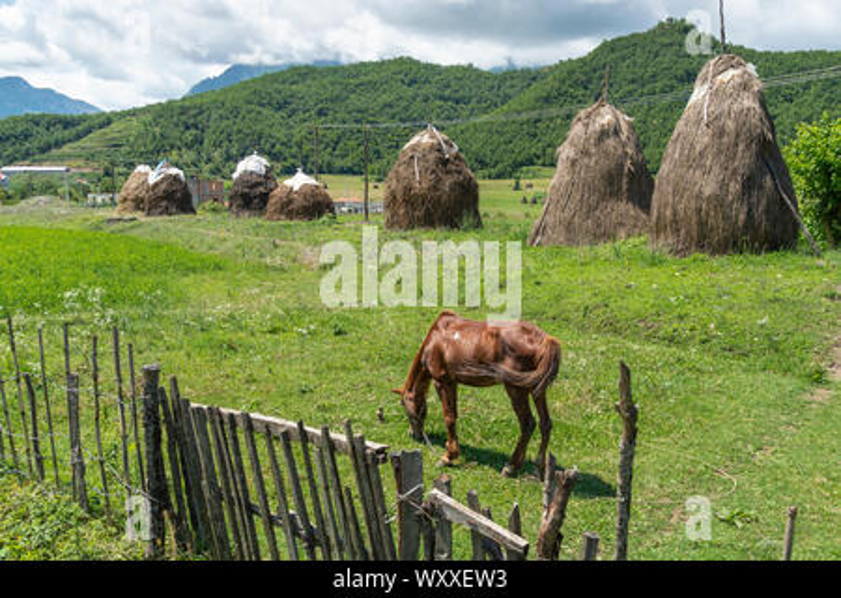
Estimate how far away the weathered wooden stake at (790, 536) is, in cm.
318.7
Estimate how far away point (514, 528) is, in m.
3.378
